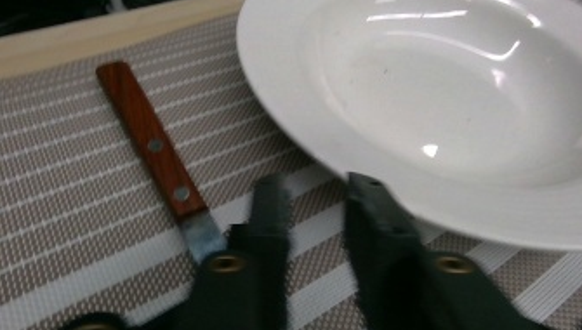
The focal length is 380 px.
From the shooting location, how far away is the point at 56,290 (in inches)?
4.81

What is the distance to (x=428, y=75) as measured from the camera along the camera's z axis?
0.693ft

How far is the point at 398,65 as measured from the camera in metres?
0.213

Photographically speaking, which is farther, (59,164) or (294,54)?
(294,54)

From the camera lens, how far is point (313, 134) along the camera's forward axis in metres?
0.136

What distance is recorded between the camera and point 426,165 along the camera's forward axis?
0.170m

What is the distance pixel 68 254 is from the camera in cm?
13.1

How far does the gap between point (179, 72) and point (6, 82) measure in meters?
0.095

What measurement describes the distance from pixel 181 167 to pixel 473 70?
17.3cm

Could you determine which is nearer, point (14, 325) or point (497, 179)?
point (14, 325)

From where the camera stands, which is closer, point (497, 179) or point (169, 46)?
point (497, 179)

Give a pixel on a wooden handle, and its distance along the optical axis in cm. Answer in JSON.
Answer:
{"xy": [150, 143], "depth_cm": 15.5}

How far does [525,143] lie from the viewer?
185 mm

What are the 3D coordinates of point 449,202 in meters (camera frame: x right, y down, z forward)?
(0.052, 0.012, 0.125)

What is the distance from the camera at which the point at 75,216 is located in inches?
5.52

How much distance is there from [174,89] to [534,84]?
0.193 meters

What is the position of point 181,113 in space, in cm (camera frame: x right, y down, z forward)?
(-5.2, -2.4, 18.0)

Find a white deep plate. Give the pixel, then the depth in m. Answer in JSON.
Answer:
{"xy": [471, 103], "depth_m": 0.201}

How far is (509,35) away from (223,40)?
0.550 feet
